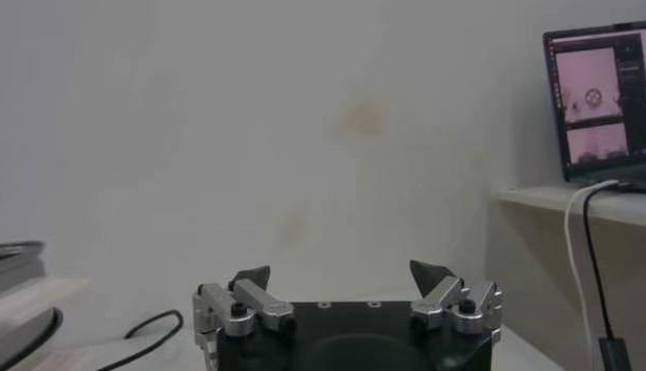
[INFO] the surface at (255,255) distance from viewpoint: 0.622 m
[INFO] measured depth of the surface at (532,136): 0.674 m
[INFO] front-most of the surface at (233,323), the laptop at (604,100): The surface at (233,323)
[INFO] camera depth of the surface at (446,230): 0.663 m
[INFO] sensor-to-surface at (466,94) distance: 0.652 m
